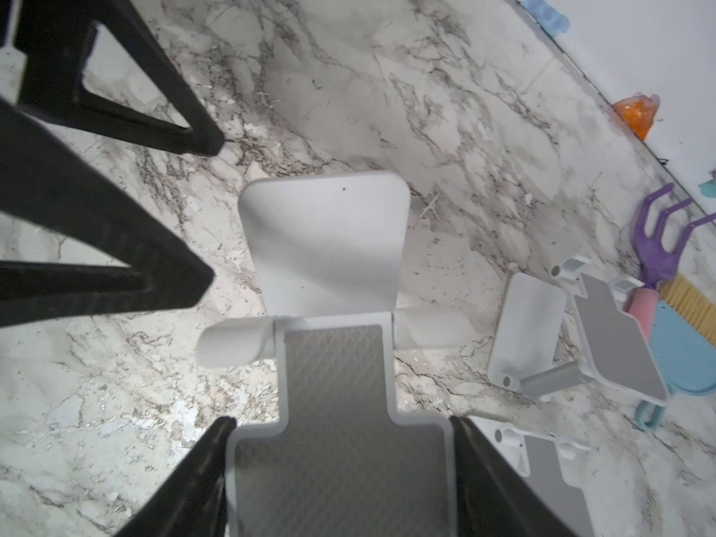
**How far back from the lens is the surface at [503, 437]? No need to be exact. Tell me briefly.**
Depth: 0.25 m.

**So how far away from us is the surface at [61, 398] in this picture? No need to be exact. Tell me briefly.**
I'd estimate 0.23 m.

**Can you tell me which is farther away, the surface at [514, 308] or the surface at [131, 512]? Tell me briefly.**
The surface at [514, 308] is further.

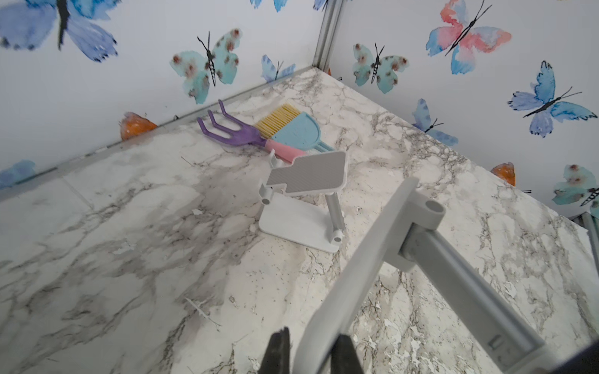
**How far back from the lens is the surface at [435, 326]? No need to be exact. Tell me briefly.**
Depth: 0.30 m.

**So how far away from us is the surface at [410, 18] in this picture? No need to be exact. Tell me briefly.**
I'd estimate 0.60 m.

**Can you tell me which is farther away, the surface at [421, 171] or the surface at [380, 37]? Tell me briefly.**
The surface at [380, 37] is further.

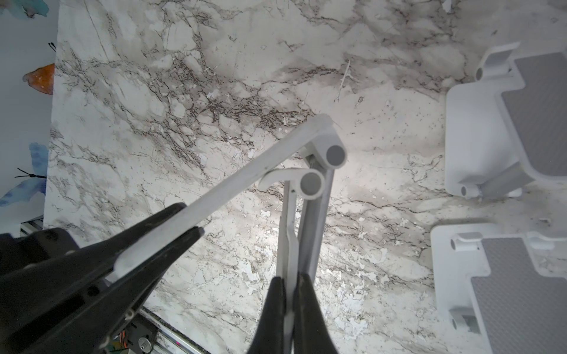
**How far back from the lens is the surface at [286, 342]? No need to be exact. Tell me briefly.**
Depth: 0.08 m.

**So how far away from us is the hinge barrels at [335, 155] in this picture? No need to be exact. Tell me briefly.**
I'd estimate 0.09 m.

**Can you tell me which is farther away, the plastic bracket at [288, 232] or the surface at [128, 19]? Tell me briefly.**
The surface at [128, 19] is further.

